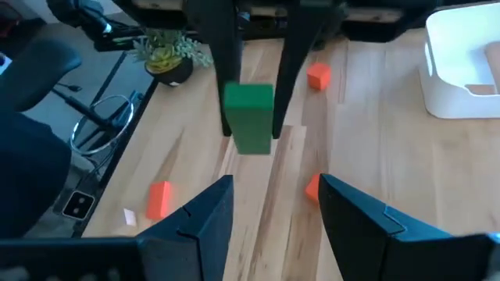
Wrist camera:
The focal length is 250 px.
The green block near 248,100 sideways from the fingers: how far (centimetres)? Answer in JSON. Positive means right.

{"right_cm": -1.3}

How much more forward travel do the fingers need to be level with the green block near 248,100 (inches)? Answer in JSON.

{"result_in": 0.9}

